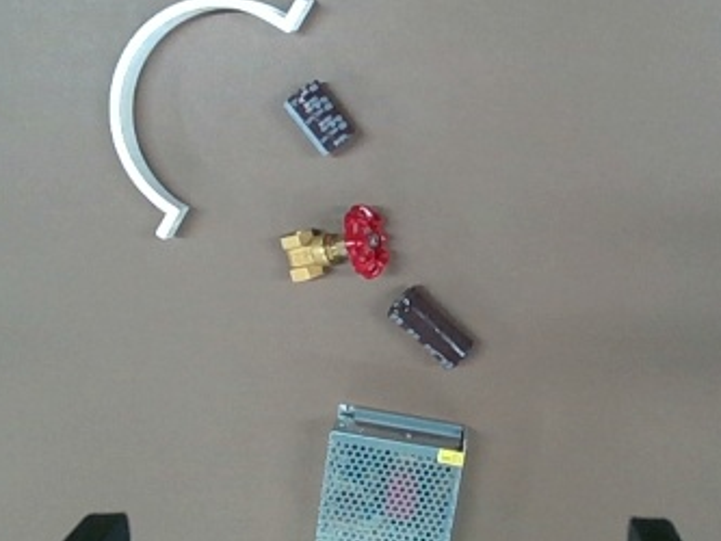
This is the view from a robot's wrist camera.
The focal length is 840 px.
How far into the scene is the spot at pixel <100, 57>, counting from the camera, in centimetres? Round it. 62 centimetres
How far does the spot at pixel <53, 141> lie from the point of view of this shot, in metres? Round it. 0.63 metres
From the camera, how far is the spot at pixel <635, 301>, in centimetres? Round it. 60 centimetres
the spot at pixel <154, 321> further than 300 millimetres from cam yep
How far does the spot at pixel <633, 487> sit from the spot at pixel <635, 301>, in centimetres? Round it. 15 centimetres
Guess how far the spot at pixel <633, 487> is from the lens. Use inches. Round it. 25 inches
